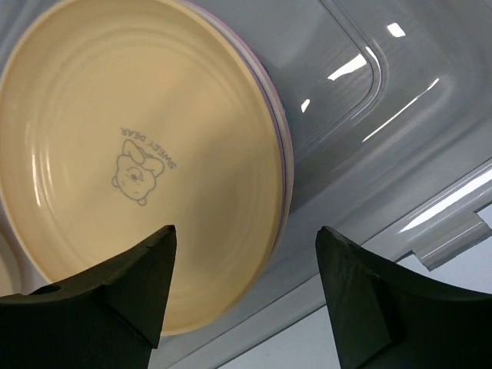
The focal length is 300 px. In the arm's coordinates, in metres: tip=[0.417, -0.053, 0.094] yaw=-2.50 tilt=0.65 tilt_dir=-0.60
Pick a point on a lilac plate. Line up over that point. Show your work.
Lilac plate: pixel (285, 164)
Going straight down, the gripper lands at: (253, 220)
Offset right in the picture: about 0.017 m
Offset up in the picture: about 0.031 m
Picture right, in the arm's axes = (cos(yaw), sin(yaw)) = (cos(-2.50), sin(-2.50)) = (-0.801, -0.598)
Picture up, in the arm's axes = (-sin(yaw), cos(yaw)) = (0.598, -0.801)
Move = offset right * picture right + offset up * picture up = 0.017 * (-0.801, -0.598) + 0.031 * (0.598, -0.801) = (0.005, -0.035) m
Goal = tip + move = (0.417, -0.053) + (0.005, -0.035) = (0.422, -0.088) m
Length of the move = sqrt(0.005^2 + (-0.035)^2) = 0.035 m
Already lined up (within 0.02 m)? 0.035 >= 0.02, so no
